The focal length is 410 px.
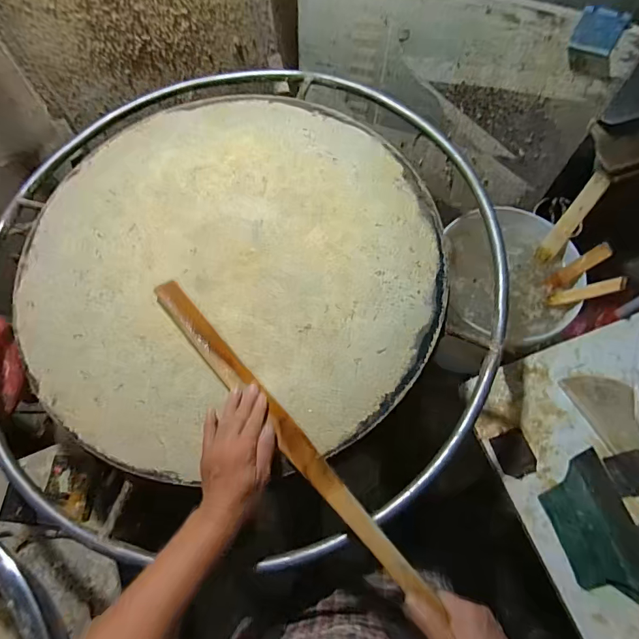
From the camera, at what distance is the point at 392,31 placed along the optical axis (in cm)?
78.7

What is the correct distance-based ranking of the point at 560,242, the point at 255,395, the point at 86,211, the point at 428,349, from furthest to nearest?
1. the point at 560,242
2. the point at 86,211
3. the point at 428,349
4. the point at 255,395

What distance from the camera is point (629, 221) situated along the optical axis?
5.284ft

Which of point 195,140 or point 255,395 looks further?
point 195,140

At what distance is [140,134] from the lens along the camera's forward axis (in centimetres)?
71.7

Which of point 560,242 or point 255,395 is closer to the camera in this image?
point 255,395

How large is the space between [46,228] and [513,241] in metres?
0.87

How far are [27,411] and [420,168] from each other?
38.19 inches

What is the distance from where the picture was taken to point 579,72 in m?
0.73

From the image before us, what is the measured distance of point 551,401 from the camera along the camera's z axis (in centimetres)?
73.8

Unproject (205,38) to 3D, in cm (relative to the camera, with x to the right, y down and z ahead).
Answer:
(-23.4, -57.5, 83.8)

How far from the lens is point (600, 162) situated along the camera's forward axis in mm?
1037

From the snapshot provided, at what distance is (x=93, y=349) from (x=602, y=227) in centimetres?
186.3

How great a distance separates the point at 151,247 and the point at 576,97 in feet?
2.60

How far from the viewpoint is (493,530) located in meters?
1.12

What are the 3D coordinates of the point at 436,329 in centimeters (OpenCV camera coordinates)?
(16.0, 1.4, 58.0)

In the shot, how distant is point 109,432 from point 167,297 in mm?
194

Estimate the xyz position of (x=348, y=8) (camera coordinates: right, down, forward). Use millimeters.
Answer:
(54, -583, 776)

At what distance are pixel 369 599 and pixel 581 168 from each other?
1.07 m

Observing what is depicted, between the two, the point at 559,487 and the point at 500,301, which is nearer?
the point at 500,301

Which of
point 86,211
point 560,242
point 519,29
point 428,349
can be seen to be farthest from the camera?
point 560,242

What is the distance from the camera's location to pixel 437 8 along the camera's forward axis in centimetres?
73.9

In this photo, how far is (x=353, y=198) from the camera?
65.6cm
